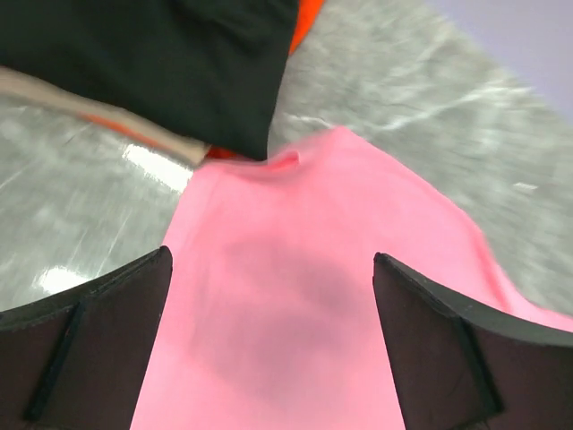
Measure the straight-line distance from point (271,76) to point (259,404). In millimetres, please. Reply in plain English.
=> roughly 271 millimetres
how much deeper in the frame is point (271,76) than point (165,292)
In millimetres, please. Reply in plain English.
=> Point (271,76) is 91 millimetres farther back.
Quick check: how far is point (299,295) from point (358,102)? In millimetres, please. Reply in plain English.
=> Just about 185 millimetres.
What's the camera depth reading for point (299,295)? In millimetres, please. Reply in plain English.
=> I'd say 314 millimetres.
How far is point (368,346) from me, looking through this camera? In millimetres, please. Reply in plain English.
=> 329 millimetres.
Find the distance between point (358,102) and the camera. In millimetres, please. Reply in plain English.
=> Estimated at 324 millimetres.
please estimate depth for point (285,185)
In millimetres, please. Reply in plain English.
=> Maybe 310 millimetres.
